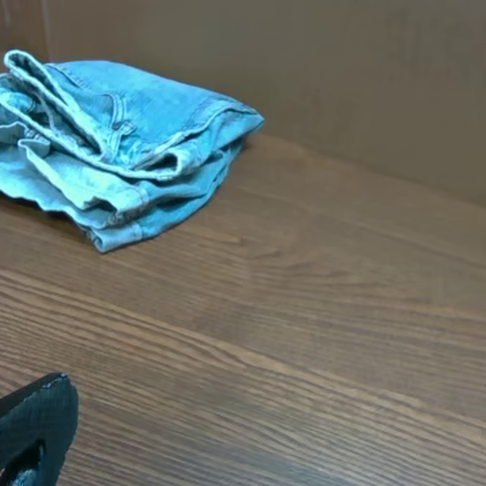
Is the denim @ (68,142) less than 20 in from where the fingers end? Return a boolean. True
